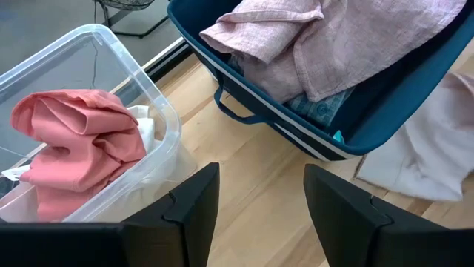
Q: Where should a highlight box go to cover the white cloth at (420, 165), right or left?
A: right
Q: Which way must the camera pan, right or left, for the light pink cloth at (344, 45) to leave the frame without ever passing the middle?
A: left
